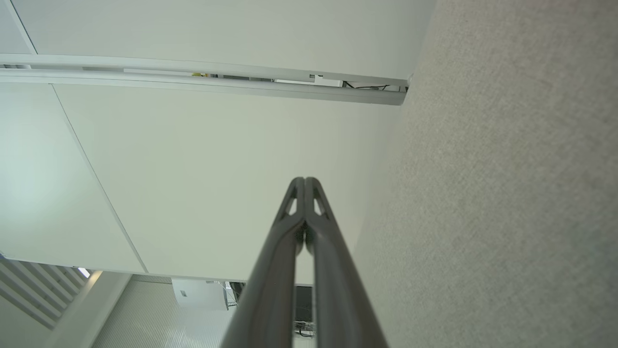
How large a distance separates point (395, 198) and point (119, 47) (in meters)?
0.770

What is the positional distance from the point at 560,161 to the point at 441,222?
11.5cm

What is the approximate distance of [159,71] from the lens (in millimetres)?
652

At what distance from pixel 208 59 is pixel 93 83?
367mm

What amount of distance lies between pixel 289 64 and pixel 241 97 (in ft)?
0.548

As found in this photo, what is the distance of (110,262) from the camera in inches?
41.25

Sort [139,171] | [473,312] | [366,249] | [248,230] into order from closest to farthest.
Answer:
1. [473,312]
2. [366,249]
3. [139,171]
4. [248,230]

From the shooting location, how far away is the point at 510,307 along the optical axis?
5.63 inches

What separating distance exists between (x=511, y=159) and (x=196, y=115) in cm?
74.4

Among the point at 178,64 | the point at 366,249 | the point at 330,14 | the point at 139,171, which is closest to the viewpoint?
the point at 366,249

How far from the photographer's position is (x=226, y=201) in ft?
2.960

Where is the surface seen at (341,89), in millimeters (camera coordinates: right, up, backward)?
(89, 220, -647)

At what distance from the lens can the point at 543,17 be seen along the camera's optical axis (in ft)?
0.441

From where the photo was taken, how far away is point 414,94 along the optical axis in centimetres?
31.6

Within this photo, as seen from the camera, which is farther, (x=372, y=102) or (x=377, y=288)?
(x=372, y=102)

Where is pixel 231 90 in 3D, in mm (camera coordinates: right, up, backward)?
(-216, 223, -662)

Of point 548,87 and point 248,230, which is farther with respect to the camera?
point 248,230

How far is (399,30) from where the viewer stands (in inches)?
21.77

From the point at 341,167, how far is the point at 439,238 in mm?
566

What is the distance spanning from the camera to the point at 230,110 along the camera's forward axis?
69.5 cm

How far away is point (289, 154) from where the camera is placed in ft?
2.515

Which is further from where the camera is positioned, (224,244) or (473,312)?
(224,244)

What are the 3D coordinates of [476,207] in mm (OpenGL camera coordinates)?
(128, -28, -179)
